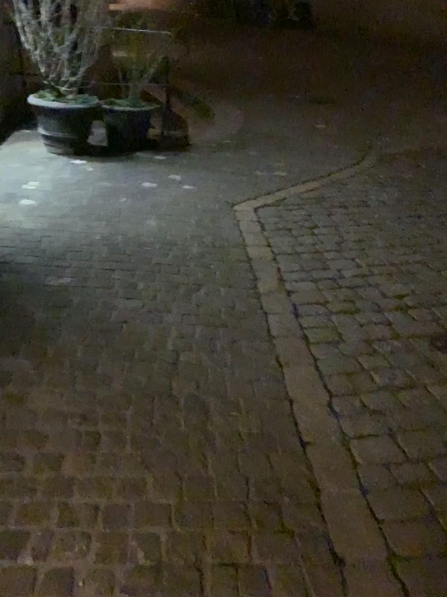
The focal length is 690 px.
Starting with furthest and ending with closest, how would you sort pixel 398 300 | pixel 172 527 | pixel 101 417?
pixel 398 300
pixel 101 417
pixel 172 527

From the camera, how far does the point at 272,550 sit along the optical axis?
5.90 feet

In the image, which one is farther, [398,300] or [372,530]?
[398,300]

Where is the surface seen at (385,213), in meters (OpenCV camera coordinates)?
(1.08, -0.56, 4.53)

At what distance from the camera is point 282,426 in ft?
7.54

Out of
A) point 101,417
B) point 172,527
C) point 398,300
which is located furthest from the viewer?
point 398,300

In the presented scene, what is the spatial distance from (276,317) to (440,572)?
147 cm

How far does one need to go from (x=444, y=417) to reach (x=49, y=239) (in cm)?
226

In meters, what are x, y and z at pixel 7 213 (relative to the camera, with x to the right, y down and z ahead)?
(-1.26, -0.50, 4.02)

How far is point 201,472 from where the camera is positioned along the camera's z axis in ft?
6.74

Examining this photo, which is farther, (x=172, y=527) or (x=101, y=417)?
(x=101, y=417)

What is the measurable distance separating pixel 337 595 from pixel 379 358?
4.01 ft

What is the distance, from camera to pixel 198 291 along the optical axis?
3231 millimetres

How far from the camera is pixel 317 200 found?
4763 millimetres

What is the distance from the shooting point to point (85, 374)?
8.13ft

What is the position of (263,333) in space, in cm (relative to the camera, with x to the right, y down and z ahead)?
(17, 15, 290)

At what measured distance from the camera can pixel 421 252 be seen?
3883 millimetres

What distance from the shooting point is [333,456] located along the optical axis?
217cm

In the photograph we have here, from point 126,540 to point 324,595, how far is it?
51 centimetres

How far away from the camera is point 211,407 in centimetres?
237

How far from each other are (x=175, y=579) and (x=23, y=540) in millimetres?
399

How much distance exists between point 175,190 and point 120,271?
5.17 feet

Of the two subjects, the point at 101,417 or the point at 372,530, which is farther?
the point at 101,417
